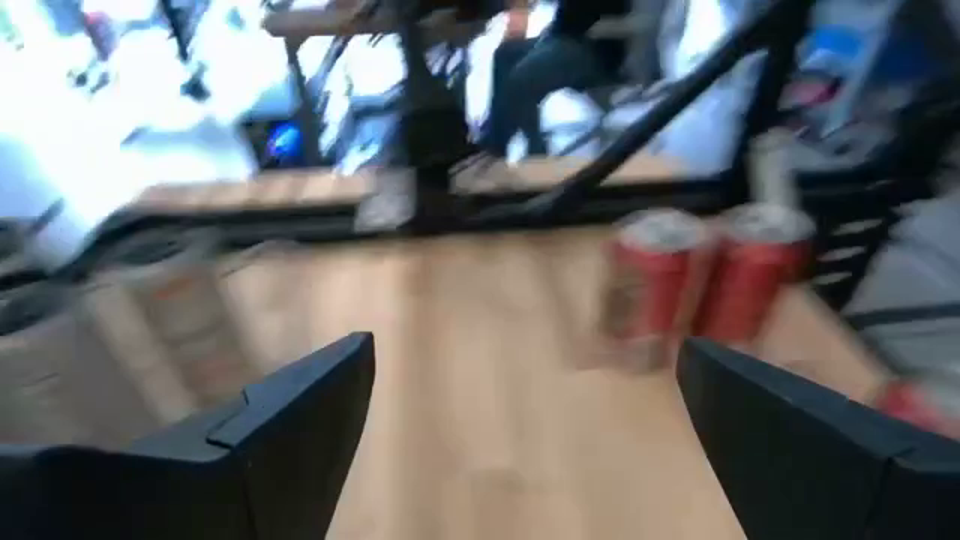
[request] Need the left-right offset of the red cans at (659,285) wrt the fingertips. Report lengths in cm. Number only. Count right as positive.
[reply] +11.3
[request] If the gripper moves 45 centimetres in the direction it points, is it still short of the red cans at (659,285), or not?
[reply] No.
